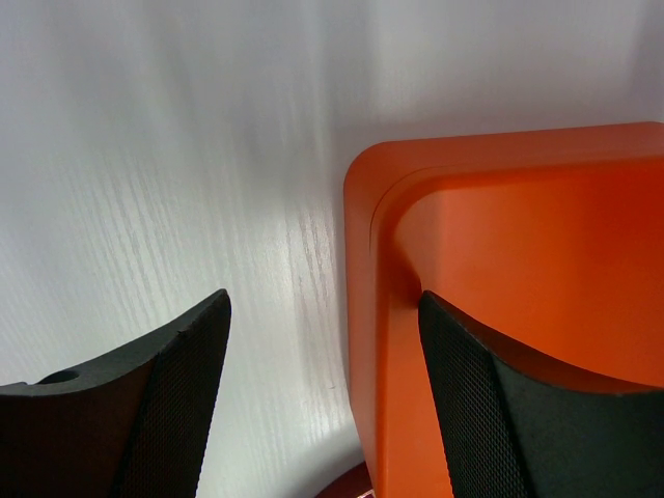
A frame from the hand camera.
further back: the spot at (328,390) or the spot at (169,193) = the spot at (328,390)
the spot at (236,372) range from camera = 23.1 centimetres
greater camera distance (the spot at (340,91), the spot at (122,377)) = the spot at (340,91)
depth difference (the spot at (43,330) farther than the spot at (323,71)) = 2.7 centimetres
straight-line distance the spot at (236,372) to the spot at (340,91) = 16.0 centimetres
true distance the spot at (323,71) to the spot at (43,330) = 18.3 centimetres
